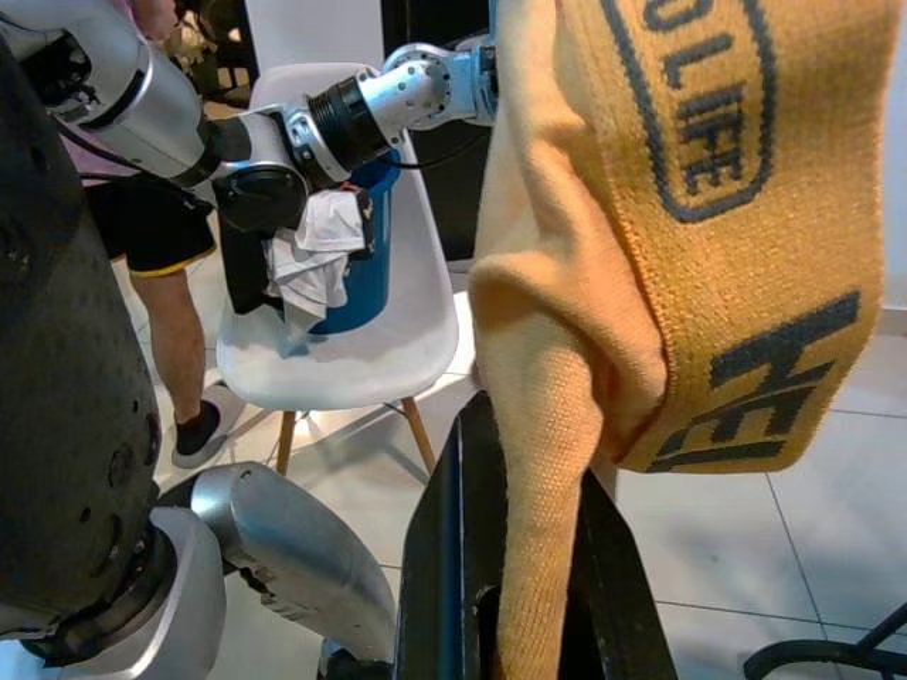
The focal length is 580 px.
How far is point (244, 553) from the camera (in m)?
0.40
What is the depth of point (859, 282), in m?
0.07
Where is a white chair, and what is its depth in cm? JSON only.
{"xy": [352, 369], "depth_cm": 88.1}
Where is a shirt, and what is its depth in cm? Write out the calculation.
Pixel: (709, 211)
Edge pixels: (475, 325), (861, 350)
Size in pixels = √((861 - 475)² + (350 - 325)²) = 387 px
Actual size ≈ 5.1 cm
Distance from the camera = focal length × actual size / size in pixels = 580 × 5.1 / 387 = 7.6 cm
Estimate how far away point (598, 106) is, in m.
0.07
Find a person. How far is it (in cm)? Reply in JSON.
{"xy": [170, 284], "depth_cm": 93.5}
